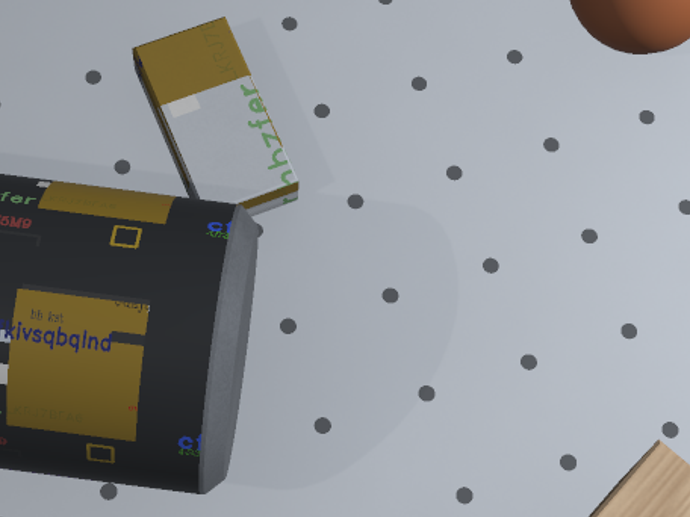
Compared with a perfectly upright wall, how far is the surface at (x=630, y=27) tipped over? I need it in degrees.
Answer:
14
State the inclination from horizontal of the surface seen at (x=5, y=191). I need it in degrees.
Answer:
40
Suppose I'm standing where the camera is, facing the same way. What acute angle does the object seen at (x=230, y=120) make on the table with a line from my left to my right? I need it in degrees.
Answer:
67
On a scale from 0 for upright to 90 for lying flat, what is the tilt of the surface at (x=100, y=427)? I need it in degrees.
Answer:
36
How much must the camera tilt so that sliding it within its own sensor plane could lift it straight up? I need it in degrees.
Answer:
68
